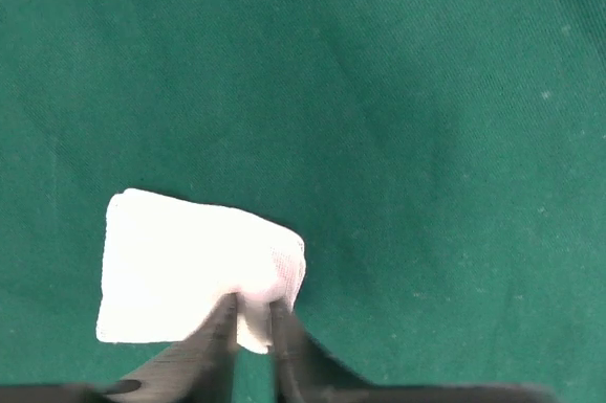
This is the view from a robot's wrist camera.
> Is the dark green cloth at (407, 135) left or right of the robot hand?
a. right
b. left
a
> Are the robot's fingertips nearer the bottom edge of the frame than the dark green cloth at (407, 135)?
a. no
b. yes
b
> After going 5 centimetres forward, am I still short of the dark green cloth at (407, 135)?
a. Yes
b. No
b
